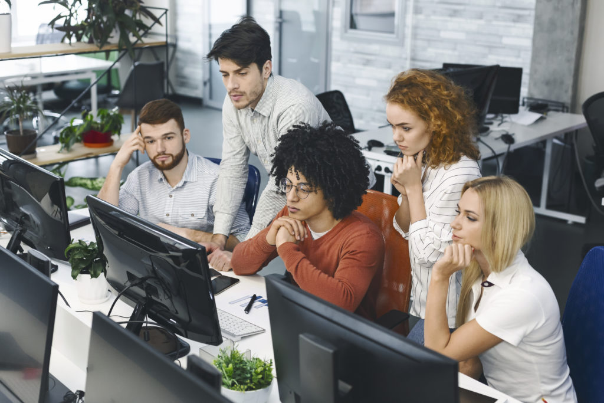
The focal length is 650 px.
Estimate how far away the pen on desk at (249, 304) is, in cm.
204.9
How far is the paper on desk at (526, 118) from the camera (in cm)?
470.3
